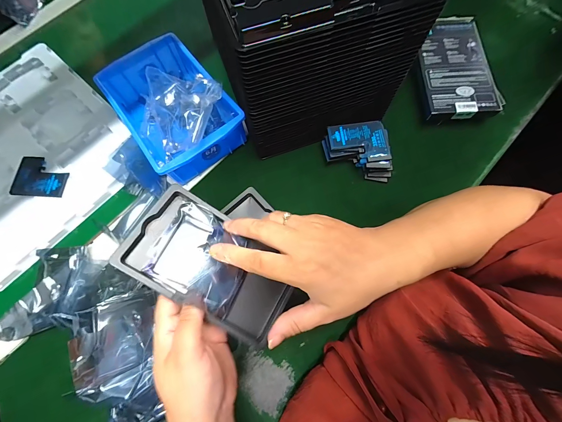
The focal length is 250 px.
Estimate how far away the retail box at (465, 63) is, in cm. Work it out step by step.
Edges: (459, 17), (459, 119)
Actual size ≈ 15.3 cm
Apparent size = 119 - 17 = 102 px
Depth = focal length * actual size / apparent size = 250 * 15.3 / 102 = 37.5 cm
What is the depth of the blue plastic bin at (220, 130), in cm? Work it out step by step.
Edges: (136, 49), (214, 163)
Actual size ≈ 20.0 cm
Apparent size = sqrt((214 - 136)^2 + (163 - 49)^2) = 138 px
Depth = focal length * actual size / apparent size = 250 * 20.0 / 138 = 36.2 cm
